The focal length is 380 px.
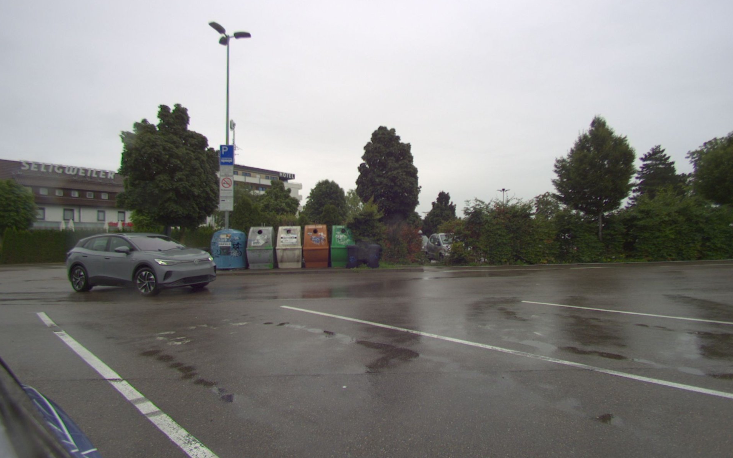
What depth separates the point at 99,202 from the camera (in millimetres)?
55080

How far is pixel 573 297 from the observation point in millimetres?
17270

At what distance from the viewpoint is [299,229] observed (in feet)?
51.6

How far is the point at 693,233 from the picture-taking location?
17303 mm

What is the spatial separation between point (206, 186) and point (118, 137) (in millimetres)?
4192

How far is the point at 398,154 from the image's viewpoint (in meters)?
20.3

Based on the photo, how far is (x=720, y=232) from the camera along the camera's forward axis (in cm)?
1738

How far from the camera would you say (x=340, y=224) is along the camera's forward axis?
687 inches

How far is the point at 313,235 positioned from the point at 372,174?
5745mm

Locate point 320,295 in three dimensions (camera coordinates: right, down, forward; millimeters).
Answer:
(-1818, 2552, 15163)

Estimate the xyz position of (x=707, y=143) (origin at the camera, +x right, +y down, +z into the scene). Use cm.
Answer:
(4345, -1058, 4947)

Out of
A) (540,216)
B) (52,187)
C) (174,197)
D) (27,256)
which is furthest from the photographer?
(52,187)

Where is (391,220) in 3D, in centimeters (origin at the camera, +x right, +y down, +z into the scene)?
(128, -44, 1990)

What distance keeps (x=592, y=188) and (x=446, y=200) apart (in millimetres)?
40074

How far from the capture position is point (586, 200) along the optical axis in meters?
17.5

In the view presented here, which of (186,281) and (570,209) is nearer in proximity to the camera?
(186,281)

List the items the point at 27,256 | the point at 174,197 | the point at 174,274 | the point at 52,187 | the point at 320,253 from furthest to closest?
the point at 52,187
the point at 27,256
the point at 174,197
the point at 320,253
the point at 174,274

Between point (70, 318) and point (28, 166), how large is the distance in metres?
61.9

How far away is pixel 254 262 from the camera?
15.1m

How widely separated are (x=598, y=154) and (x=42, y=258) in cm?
4199

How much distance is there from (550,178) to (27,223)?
45280 mm

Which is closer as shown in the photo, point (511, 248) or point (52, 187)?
point (511, 248)

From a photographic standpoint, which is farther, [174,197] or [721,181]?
[721,181]
